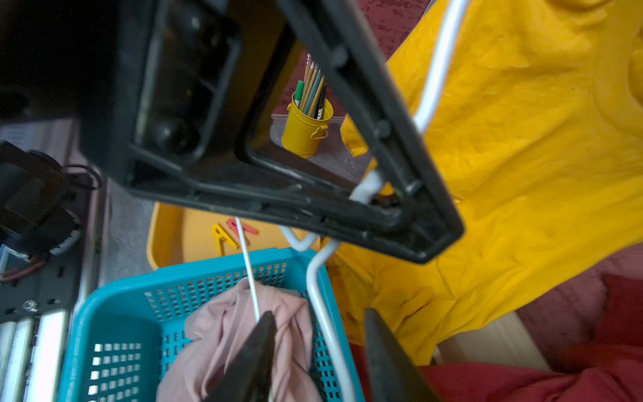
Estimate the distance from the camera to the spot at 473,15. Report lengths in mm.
228 millimetres
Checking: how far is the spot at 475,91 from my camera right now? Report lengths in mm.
271 millimetres
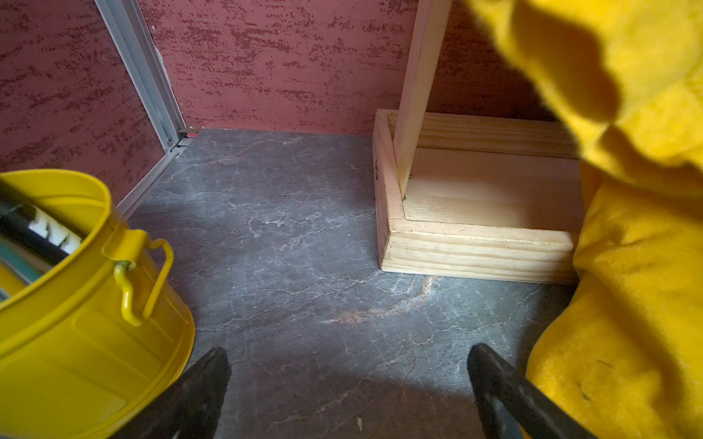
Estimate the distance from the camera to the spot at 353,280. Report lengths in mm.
225 millimetres
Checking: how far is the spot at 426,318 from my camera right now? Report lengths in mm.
204 millimetres
